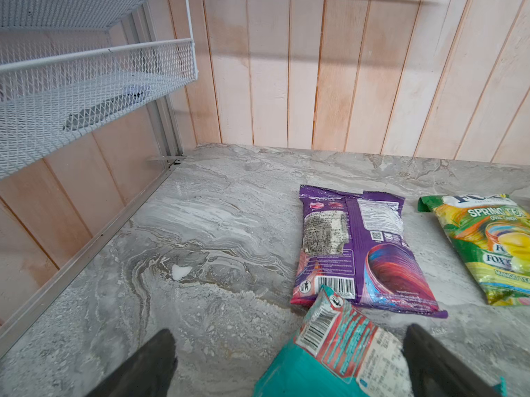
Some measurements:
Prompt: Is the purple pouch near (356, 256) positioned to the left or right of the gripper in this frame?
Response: right

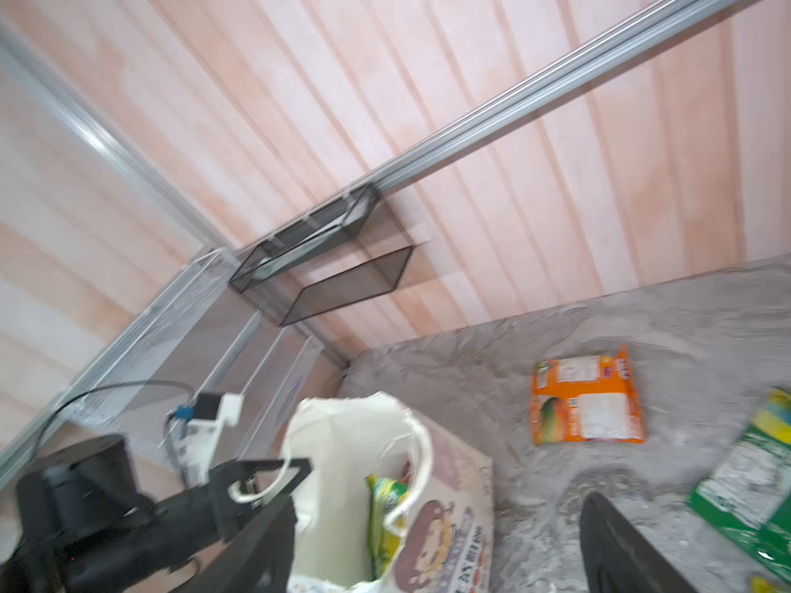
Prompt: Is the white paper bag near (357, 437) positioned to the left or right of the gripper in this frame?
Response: left

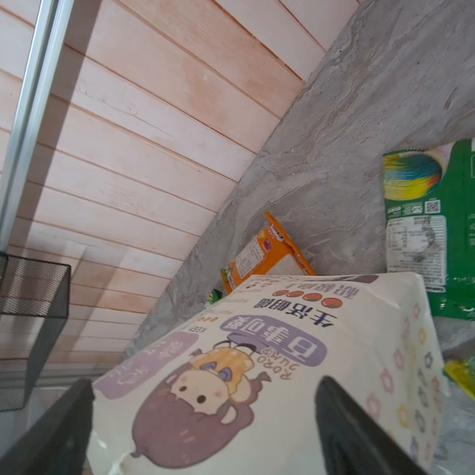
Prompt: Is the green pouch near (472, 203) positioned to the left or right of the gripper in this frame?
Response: right

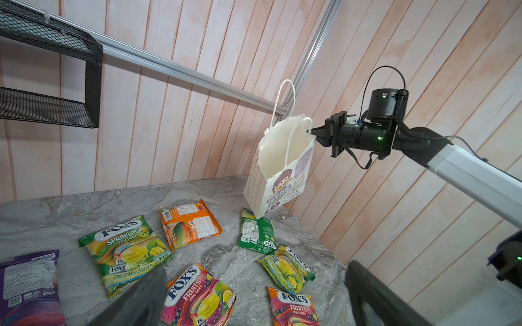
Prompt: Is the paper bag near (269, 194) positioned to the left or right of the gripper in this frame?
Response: right

